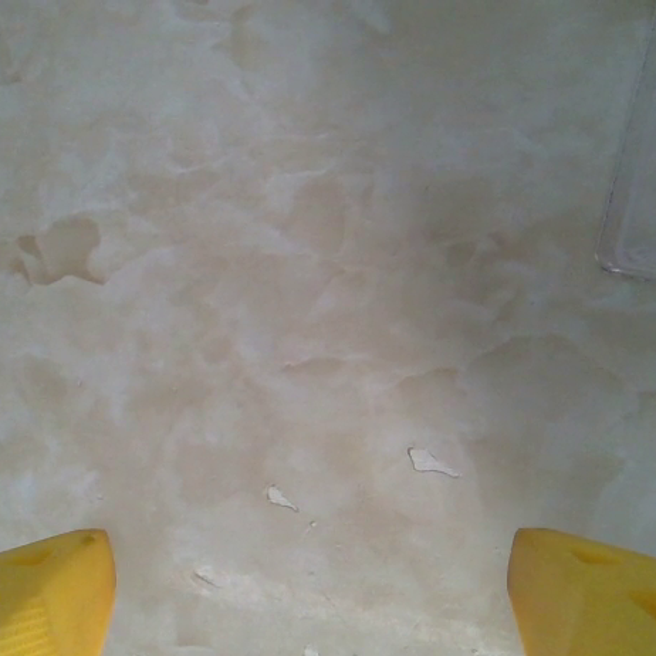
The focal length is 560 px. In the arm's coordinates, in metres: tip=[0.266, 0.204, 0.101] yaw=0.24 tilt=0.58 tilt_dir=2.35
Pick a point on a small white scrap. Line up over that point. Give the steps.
Small white scrap: pixel (423, 460)
Going straight down, the gripper lands at: (400, 465)
Error right in the picture ≈ 0.008 m
Error up in the picture ≈ 0.002 m
Picture right, in the arm's axes = (cos(yaw), sin(yaw)) = (cos(0.24), sin(0.24)) = (0.971, 0.238)
Picture up, in the arm's axes = (-sin(yaw), cos(yaw)) = (-0.238, 0.971)
Move = error right × picture right + error up × picture up = 0.008 × (0.971, 0.238) + 0.002 × (-0.238, 0.971) = (0.007, 0.004) m
Goal = tip + move = (0.266, 0.204) + (0.007, 0.004) = (0.273, 0.208) m
Distance to move = √(0.007² + 0.004²) = 0.008 m
Lined up before moving (within 0.02 m)? 0.008 < 0.02, so yes
